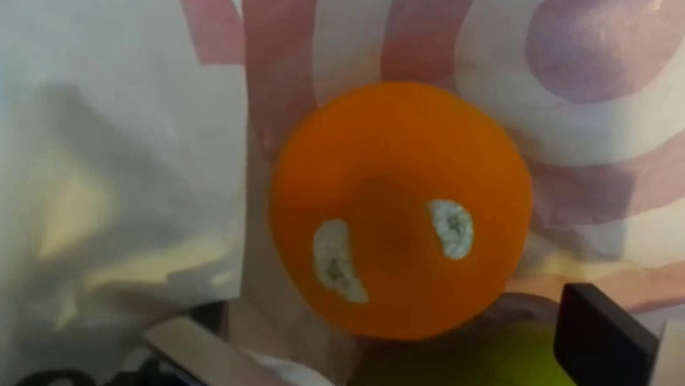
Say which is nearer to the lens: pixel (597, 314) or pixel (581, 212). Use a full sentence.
For pixel (597, 314) versus pixel (581, 212), closer to the camera is pixel (597, 314).
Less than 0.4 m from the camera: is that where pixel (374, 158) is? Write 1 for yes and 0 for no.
1
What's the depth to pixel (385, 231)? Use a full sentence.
In this image, the depth of pixel (385, 231) is roughly 0.180 m.
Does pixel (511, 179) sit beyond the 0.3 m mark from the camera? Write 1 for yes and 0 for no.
0
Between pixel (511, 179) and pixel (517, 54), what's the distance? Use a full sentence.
The real-world distance between pixel (511, 179) and pixel (517, 54) is approximately 0.043 m.
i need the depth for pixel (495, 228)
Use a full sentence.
The picture puts pixel (495, 228) at a depth of 0.180 m.
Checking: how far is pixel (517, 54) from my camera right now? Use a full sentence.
Along the camera's viewing axis, pixel (517, 54) is 0.198 m out.
